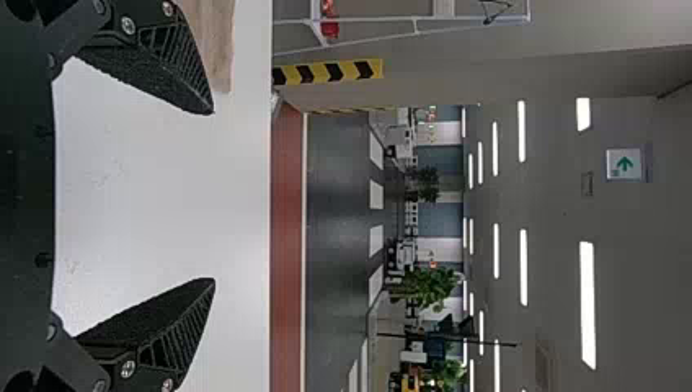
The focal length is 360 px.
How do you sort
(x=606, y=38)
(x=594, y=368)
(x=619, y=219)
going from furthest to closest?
(x=594, y=368) > (x=619, y=219) > (x=606, y=38)

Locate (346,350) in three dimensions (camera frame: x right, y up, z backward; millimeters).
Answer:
(-61, -2094, -4746)

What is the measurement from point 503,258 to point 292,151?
6173 millimetres

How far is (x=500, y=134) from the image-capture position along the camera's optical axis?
773.2cm

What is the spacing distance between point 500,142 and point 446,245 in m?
3.063

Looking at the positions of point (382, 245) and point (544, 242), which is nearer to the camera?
point (544, 242)

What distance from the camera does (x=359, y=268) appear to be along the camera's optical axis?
5668mm

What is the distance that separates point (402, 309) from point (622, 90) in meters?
7.333

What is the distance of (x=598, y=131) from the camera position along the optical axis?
135.13 inches

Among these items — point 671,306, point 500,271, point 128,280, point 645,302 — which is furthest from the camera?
point 500,271

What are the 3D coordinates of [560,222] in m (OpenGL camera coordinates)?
(2.613, -0.356, -4.397)

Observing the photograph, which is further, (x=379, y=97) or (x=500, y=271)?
(x=500, y=271)

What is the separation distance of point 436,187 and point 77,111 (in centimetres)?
951.8

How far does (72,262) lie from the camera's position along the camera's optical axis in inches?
10.26

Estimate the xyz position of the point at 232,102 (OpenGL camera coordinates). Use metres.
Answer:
(-0.160, 0.125, -0.477)

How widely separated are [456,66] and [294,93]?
115.5cm

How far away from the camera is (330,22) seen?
2.048 meters

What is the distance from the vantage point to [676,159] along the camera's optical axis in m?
2.367

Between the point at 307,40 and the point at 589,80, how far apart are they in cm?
183.4

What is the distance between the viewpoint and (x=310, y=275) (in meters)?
3.403

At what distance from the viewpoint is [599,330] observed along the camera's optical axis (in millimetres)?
3370

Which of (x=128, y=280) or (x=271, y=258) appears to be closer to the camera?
(x=128, y=280)

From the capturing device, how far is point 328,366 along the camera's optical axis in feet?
12.943
